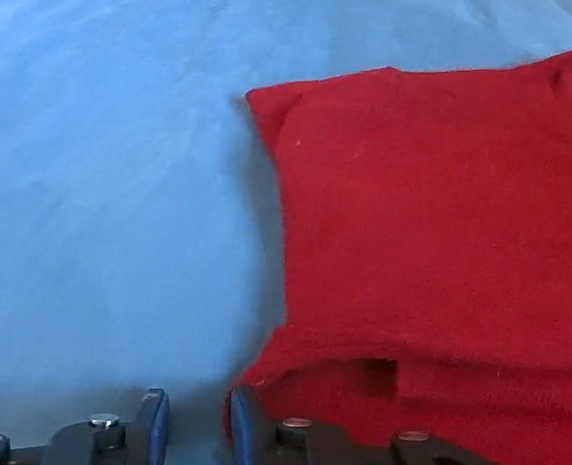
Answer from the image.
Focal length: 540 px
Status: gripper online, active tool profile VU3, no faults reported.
**Question:** What's the range from the camera to the point at (502,34)? Roughly is fine.
**Answer:** It's about 335 millimetres away.

**Question:** How much farther off is the point at (443,158) than the point at (33,358)? Roughly is fine.
**Answer:** The point at (443,158) is farther by 73 millimetres.

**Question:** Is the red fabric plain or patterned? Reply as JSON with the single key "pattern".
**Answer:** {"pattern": "plain"}

**Question:** Which is nearer to the camera, would you say: the red knit garment near (526,229) or the point at (546,60)?
**Answer:** The red knit garment near (526,229) is nearer.

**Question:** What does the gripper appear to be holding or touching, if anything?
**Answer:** One of its fingers is at the edge of the red fabric, but it doesn't appear to have closed on it.

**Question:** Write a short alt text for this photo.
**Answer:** A robot gripper reaches in at the edge of a folded red cloth item lying on a blue fabric surface.

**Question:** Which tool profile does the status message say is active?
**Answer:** VU3

**Question:** Range to the blue bed cover near (61,107)? Roughly is fine.
**Answer:** Looks like 247 millimetres.

